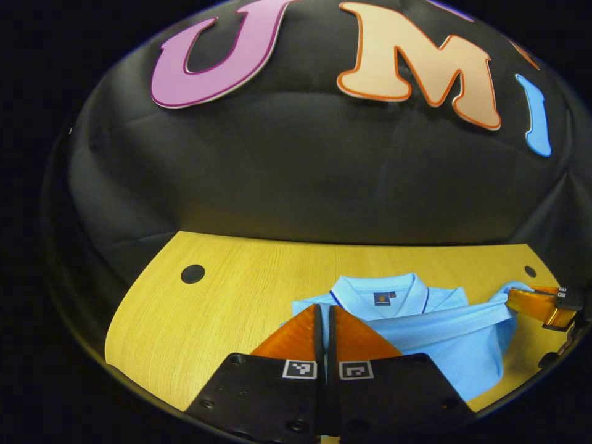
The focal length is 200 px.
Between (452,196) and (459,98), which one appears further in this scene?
(452,196)

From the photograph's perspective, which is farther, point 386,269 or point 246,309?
point 386,269

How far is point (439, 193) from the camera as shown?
27.0 cm

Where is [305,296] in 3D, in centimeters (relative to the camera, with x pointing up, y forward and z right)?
(-12.7, 27.9, 1.1)

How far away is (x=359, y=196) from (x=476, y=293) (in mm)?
302

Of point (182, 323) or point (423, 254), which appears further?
point (423, 254)

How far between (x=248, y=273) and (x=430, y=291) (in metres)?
0.313

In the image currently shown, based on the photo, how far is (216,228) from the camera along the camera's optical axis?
0.393 meters

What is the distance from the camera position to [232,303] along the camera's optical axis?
0.271 m

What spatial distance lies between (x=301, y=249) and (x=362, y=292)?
15.6 centimetres

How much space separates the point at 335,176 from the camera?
0.291 metres

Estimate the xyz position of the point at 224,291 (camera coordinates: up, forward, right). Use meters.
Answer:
(-0.127, 0.291, -0.121)

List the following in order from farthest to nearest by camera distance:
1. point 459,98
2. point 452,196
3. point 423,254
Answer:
point 423,254, point 452,196, point 459,98

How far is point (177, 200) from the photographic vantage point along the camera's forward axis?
350 millimetres

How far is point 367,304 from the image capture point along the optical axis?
0.245m

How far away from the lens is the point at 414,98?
0.189 metres

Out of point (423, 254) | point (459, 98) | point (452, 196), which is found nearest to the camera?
point (459, 98)

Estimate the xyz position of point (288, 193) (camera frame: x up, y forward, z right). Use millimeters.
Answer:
(53, 322, -13)

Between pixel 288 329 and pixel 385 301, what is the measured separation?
209mm

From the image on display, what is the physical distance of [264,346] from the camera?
8.2 centimetres

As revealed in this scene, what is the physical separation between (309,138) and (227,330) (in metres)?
0.329

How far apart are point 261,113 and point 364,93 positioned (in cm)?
14.5

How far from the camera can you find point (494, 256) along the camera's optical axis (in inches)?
11.16
